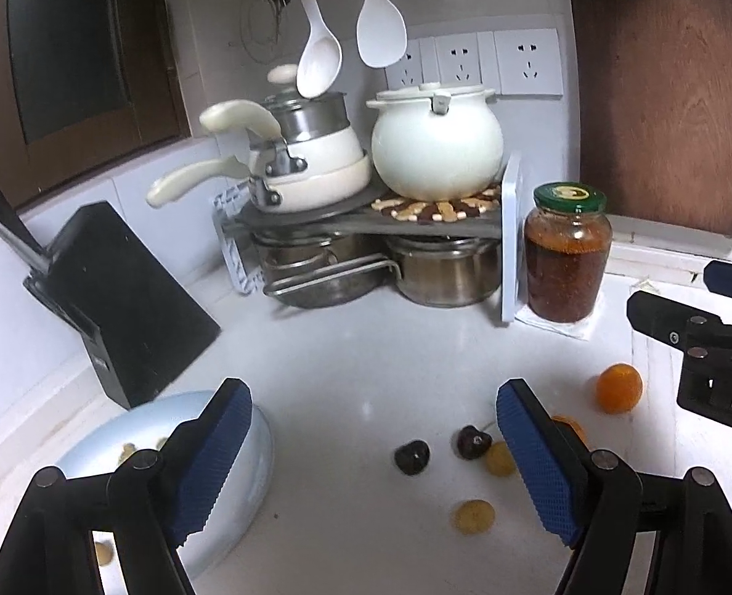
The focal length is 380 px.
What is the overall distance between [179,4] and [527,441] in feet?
2.263

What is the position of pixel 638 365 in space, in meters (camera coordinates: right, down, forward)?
(0.285, 0.074, 0.318)

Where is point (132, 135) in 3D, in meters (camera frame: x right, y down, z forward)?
(-0.364, -0.246, 0.467)

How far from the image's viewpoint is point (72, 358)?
0.390m

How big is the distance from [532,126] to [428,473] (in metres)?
0.436

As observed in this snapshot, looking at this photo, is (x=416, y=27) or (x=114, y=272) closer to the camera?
(x=114, y=272)

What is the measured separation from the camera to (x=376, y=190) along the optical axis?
1.549 feet

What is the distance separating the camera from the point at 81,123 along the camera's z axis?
38.7 cm

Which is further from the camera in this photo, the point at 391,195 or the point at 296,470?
the point at 391,195

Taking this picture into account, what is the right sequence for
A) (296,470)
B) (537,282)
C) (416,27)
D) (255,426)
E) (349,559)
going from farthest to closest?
1. (416,27)
2. (537,282)
3. (255,426)
4. (296,470)
5. (349,559)

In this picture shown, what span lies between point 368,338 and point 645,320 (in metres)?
0.339

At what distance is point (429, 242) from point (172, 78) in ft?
1.635

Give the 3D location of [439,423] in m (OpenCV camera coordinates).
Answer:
(0.065, 0.113, 0.324)

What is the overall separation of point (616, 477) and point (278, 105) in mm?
461

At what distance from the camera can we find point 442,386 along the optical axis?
36.2cm

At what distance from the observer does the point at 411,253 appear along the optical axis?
433mm

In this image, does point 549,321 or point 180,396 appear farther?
point 549,321

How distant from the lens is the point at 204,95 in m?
0.495

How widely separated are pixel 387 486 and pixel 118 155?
56.4cm

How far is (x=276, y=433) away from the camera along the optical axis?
344 mm

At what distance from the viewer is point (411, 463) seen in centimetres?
27.4

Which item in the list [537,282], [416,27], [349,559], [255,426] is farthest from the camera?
[416,27]

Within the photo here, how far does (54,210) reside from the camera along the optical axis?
13.49 inches
